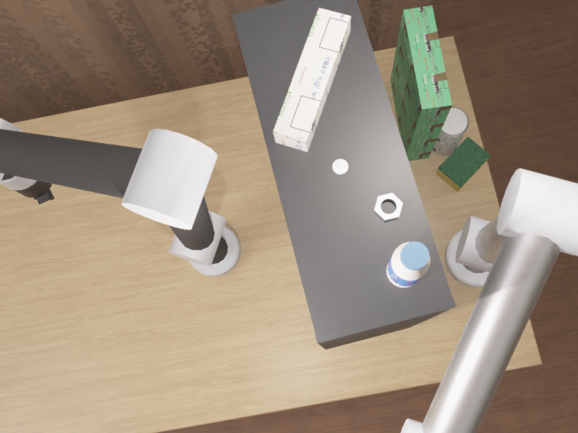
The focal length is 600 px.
Relative to the camera, the bottle at pixel <408, 264> sits at a depth of 65 cm.
The nut at pixel <392, 200> lies at roughly 78 cm from the camera.
Relative to the camera, the box at pixel <312, 79> sits at a depth of 79 cm.
In camera coordinates, the spot at <447, 180> has a depth of 129 cm.
The spot at <344, 138> sits 81 cm from the camera.
